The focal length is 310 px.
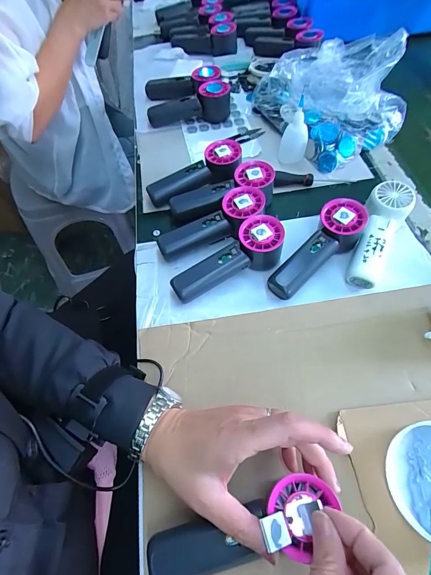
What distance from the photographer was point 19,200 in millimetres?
895

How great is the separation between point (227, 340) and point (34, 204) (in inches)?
31.50

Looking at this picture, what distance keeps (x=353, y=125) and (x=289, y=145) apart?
0.110m

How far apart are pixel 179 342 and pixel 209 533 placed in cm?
18.3

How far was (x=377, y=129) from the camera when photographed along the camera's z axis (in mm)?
523

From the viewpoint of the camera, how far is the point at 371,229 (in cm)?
41.2

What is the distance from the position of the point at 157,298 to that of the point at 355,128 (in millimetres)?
430

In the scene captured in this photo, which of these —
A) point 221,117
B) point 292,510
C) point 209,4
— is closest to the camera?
point 292,510

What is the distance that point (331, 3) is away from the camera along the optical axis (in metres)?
0.686

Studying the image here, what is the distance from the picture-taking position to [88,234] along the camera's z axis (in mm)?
1387

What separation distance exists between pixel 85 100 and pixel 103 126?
0.068 m

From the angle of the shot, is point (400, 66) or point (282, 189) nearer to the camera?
point (282, 189)

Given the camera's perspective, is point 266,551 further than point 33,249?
No

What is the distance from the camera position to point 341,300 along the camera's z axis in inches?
15.25

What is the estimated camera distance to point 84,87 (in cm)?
66.9

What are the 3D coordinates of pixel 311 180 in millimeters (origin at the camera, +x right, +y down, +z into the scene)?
(154, -171, 502)

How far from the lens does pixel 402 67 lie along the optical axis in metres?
0.832

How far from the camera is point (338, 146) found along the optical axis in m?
0.508

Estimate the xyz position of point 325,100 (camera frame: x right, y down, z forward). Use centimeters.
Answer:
(18.5, -31.5, 53.0)

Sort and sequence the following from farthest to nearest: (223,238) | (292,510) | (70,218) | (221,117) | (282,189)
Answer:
(70,218) → (221,117) → (282,189) → (223,238) → (292,510)

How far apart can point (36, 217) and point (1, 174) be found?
0.469m

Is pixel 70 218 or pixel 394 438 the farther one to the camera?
pixel 70 218

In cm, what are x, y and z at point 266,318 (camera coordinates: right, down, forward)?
(6.3, 3.8, 38.4)
